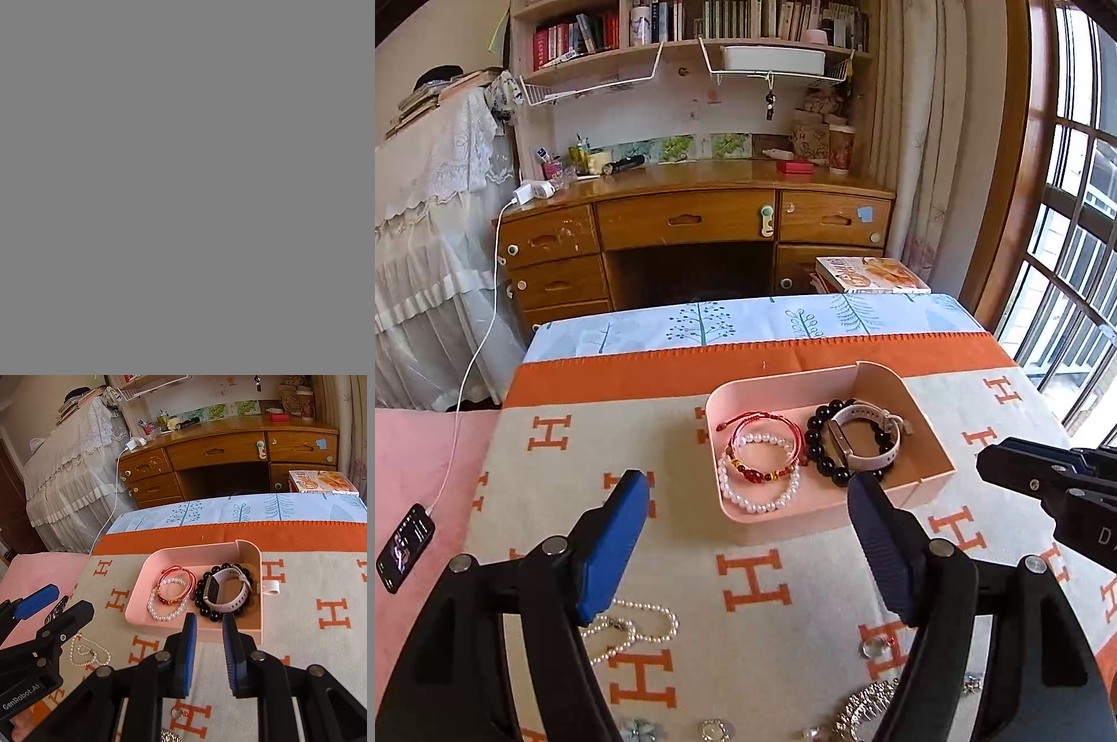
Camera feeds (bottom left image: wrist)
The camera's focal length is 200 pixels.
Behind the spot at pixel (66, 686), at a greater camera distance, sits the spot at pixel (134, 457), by 72 cm.
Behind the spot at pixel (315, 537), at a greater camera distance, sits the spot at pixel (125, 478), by 82 cm.
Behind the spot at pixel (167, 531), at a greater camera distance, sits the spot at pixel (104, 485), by 69 cm.
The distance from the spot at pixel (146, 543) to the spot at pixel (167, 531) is 5 cm.
